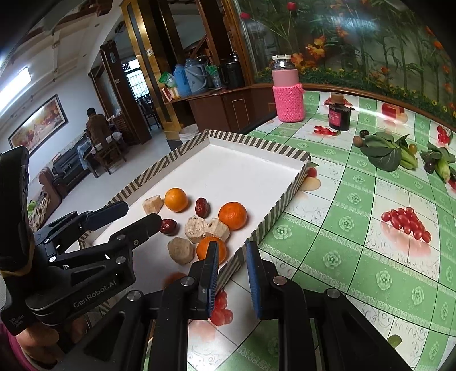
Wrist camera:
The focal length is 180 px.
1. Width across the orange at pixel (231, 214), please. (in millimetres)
roughly 32 mm
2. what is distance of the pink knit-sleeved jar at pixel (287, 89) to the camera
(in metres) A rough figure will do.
roughly 0.35 m
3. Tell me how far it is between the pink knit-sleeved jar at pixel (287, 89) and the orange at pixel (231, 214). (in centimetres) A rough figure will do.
roughly 35 cm
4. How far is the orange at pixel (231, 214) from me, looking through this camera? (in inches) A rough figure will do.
roughly 8 in
